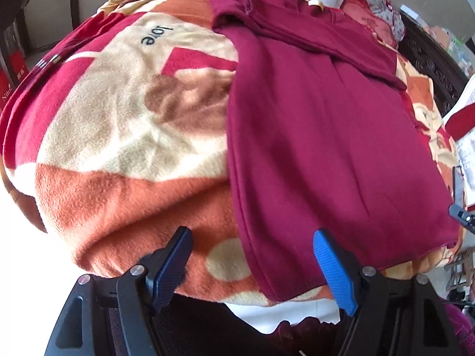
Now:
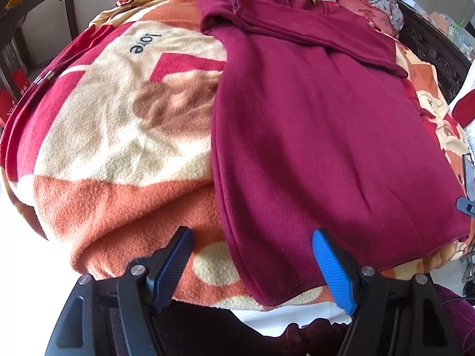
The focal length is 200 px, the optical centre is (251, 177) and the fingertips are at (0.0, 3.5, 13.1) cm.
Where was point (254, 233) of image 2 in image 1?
[267, 231]
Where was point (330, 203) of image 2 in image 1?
[334, 206]
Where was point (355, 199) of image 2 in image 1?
[356, 203]
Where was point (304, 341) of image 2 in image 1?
[296, 338]
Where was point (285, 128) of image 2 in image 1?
[294, 133]
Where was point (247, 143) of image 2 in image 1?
[260, 145]
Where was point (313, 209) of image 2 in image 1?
[319, 211]
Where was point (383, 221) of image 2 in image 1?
[380, 225]
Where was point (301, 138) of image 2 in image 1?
[309, 143]
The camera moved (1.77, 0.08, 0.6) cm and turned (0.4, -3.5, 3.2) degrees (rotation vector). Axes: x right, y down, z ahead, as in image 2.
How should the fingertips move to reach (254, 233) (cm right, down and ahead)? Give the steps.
In image 1: (267, 231)
Lens distortion: small
With the camera's turn undone = (267, 231) rotated by (-0.4, 3.5, -3.2) degrees = (282, 232)
Parallax in x = 282 - 254 = 28 px
Pixels from centre = 282 - 251 = 31 px
Depth = (focal length * move right - pixels from centre * move ahead) / parallax = (200 * 1.77 - 31 * 0.6) / 28 = (354 - 18.6) / 28 = 335.4 / 28 = 12.0 cm
Right of the camera ≈ 0.1 cm
Down from the camera ≈ 3.5 cm
From the fingertips = (right, down, depth) - fingertips = (0.1, 3.5, 12.0) - (0.0, 3.5, 13.1) = (0.1, 0.0, -1.1) cm
Between the fingers? yes
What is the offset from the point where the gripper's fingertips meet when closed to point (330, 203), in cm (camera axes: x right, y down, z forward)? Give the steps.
In image 1: (334, 206)
Lens distortion: too large to triangulate
Depth ≈ 14.3 cm
Right of the camera ≈ 6.0 cm
Down from the camera ≈ 2.0 cm
From the fingertips = (right, down, depth) - fingertips = (6.0, 2.0, 14.3) - (0.0, 3.5, 13.1) = (6.0, -1.5, 1.2) cm
Between the fingers? no
